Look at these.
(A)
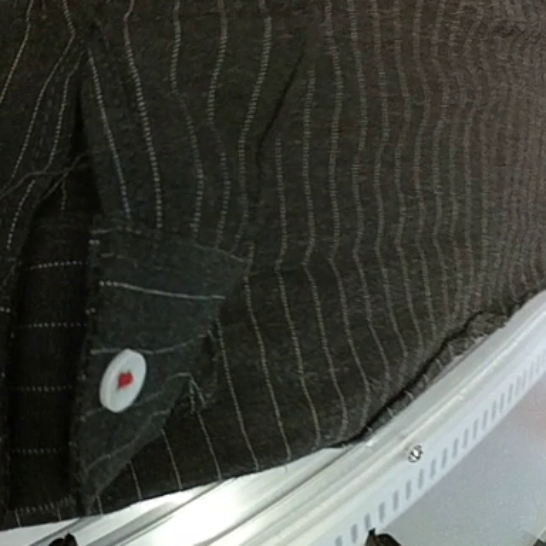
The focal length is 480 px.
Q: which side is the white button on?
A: Left.
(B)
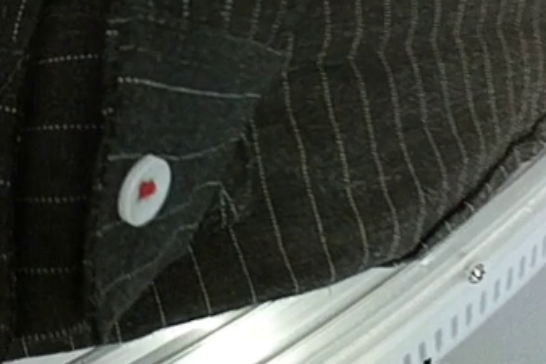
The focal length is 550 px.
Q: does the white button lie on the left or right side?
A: Left.
